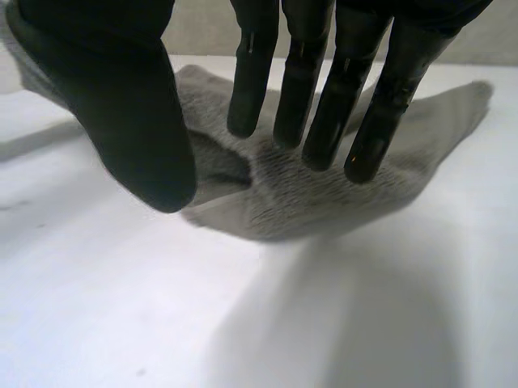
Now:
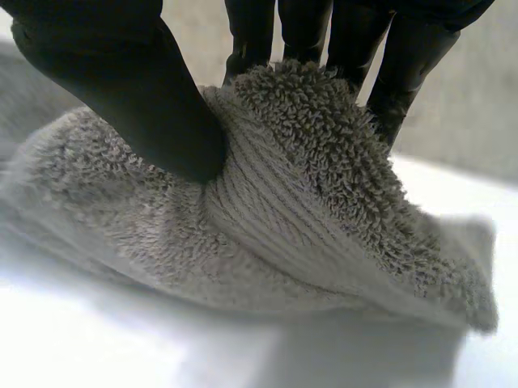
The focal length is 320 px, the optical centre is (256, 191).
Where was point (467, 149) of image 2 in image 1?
[475, 54]
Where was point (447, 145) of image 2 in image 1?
[456, 54]
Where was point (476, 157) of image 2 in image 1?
[484, 59]
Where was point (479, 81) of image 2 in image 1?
out of view
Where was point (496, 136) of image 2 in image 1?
[501, 35]
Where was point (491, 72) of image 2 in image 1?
out of view
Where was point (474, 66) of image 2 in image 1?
out of view
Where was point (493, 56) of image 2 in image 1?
out of view
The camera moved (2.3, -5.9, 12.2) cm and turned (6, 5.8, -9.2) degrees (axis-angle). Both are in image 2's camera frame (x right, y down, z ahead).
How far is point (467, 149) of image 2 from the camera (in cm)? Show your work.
In image 1: (475, 54)
Lens distortion: small
With the camera's turn undone = (475, 54) rotated by (-6, -5.8, 9.2) degrees = (439, 129)
Disparity in x = 439 - 467 = -28 px
Pixels from centre = 439 - 256 = 183 px
Depth = (focal length · move right - pixels from centre · move ahead) / disparity = (320 · 2.3 - 183 · 12.2) / (-28) = (736 - 2232.6) / (-28) = -1496.6 / (-28) = 53.4 cm
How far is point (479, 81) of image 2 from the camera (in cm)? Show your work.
In image 1: out of view, so can't triangulate
Estimated depth ≈ 50.2 cm
